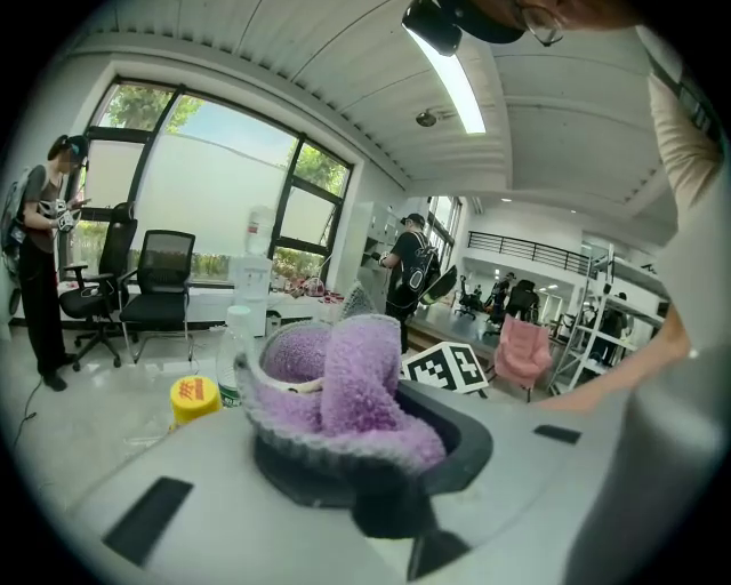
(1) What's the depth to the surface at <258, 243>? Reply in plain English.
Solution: Estimated at 4.9 ft.
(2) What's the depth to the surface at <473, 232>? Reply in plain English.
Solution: Estimated at 22.8 ft.
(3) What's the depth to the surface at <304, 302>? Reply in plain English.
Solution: Estimated at 7.5 ft.
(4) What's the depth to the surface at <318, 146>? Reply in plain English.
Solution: Estimated at 6.6 ft.
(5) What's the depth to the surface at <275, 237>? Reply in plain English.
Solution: Estimated at 6.7 ft.
